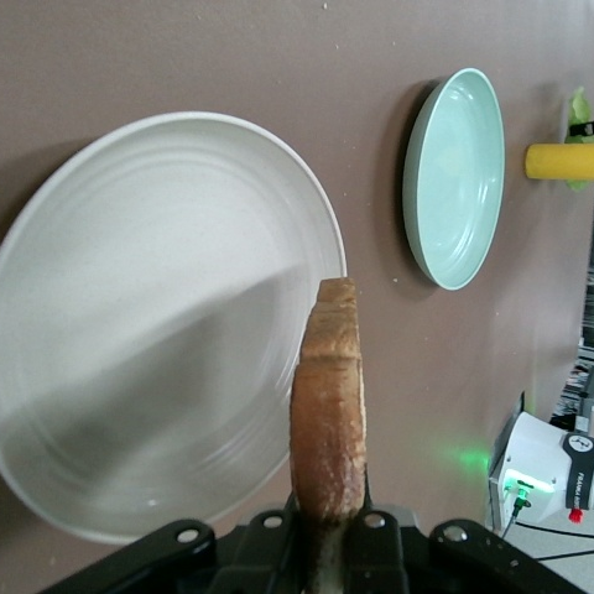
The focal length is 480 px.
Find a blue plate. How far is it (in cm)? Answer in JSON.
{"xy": [454, 161], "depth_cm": 47.4}
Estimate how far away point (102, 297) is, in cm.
20.2
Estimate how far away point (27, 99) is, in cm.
17.4
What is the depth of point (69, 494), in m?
0.20
